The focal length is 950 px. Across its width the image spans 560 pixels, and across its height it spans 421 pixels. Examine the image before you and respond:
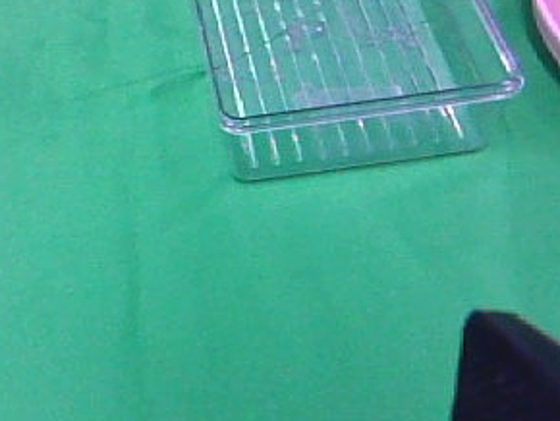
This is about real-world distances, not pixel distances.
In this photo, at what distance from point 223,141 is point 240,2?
11.5 centimetres

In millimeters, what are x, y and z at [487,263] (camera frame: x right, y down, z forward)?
(88, 22, 427)

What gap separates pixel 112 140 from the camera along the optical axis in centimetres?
46.0

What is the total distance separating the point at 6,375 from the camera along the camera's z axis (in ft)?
1.269

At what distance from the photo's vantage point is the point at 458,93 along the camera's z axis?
42.2 cm

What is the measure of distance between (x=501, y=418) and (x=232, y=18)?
421mm

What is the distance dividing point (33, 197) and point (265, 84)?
131mm

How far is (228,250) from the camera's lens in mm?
426

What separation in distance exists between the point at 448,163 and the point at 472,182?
14mm

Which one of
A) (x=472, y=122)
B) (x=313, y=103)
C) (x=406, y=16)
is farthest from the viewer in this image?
(x=406, y=16)

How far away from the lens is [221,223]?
434mm

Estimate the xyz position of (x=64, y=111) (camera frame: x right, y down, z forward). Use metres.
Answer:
(-0.108, -0.050, 0.470)

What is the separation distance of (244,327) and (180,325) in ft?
0.088

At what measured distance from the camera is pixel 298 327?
0.405m

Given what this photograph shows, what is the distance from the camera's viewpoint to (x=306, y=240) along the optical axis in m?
0.431

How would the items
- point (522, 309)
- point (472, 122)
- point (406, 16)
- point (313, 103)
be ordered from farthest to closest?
1. point (406, 16)
2. point (313, 103)
3. point (472, 122)
4. point (522, 309)

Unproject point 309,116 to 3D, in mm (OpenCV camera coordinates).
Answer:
(13, -40, 411)

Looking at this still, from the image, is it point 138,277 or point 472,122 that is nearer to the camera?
point 138,277

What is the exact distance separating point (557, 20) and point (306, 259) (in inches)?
7.39

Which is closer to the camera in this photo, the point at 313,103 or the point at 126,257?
the point at 126,257

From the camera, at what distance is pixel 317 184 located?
44.7 centimetres

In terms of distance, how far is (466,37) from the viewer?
467 mm
